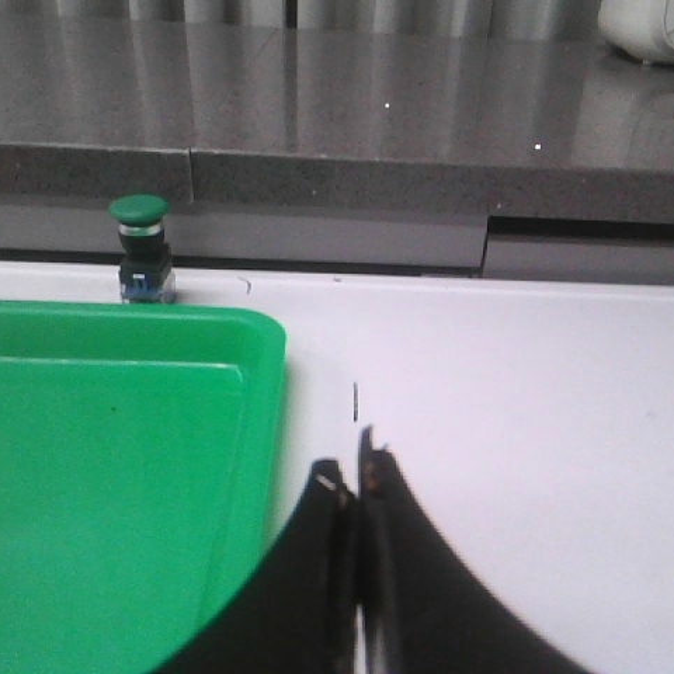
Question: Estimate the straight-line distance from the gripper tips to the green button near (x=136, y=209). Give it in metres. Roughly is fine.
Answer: 0.37 m

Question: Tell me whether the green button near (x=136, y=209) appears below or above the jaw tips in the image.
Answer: above

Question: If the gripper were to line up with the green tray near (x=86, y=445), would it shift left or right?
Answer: left

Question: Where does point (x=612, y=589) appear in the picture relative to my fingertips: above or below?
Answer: below

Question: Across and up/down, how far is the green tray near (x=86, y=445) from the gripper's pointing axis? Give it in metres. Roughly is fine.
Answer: left 0.14 m, down 0.12 m

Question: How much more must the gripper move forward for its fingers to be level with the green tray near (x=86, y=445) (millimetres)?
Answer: 215 mm

